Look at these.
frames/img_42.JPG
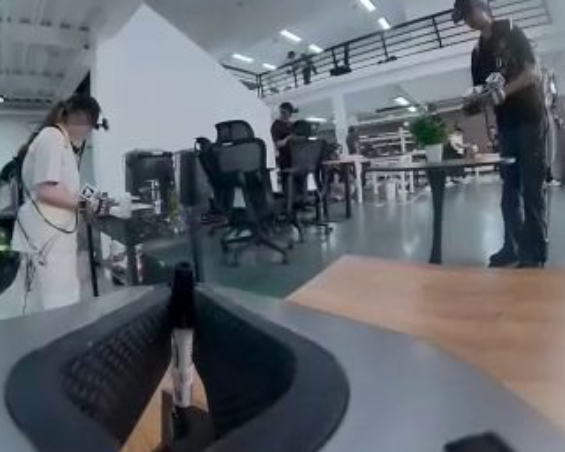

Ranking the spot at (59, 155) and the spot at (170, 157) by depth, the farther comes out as the spot at (170, 157).
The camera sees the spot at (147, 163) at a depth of two hundred sixty-two centimetres.
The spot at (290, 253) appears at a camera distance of two hundred thirty-nine centimetres.
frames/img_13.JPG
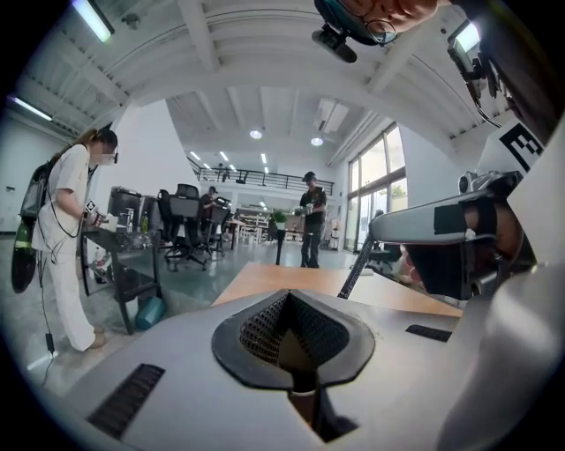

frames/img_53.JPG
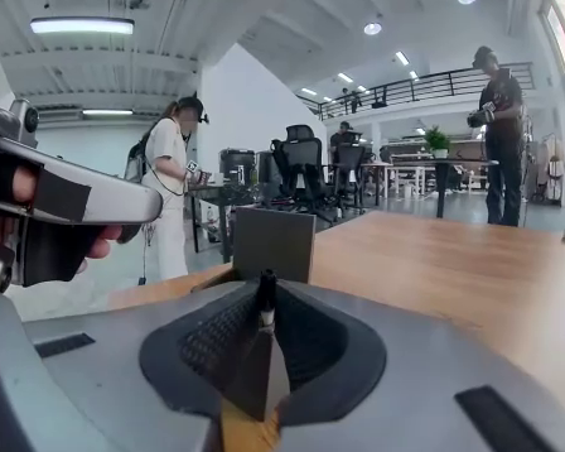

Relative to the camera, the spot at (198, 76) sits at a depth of two hundred twenty-four centimetres.
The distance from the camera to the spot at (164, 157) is ninety-seven centimetres.
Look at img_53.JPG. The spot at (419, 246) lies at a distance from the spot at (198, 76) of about three hundred forty centimetres.
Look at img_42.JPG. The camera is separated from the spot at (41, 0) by one hundred seventeen centimetres.
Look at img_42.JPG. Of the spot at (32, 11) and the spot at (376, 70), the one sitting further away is the spot at (376, 70).
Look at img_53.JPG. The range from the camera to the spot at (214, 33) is one hundred fifty-three centimetres.
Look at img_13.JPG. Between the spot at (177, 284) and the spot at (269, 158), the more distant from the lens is the spot at (269, 158).
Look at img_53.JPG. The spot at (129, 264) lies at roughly one hundred seventy-five centimetres from the camera.
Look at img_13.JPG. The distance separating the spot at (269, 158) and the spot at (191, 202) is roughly five hundred forty-eight centimetres.
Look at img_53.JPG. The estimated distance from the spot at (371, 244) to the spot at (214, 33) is two hundred eighty-one centimetres.
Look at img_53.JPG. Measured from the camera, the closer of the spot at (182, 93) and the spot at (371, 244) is the spot at (371, 244).
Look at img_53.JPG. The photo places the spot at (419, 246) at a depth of forty-six centimetres.
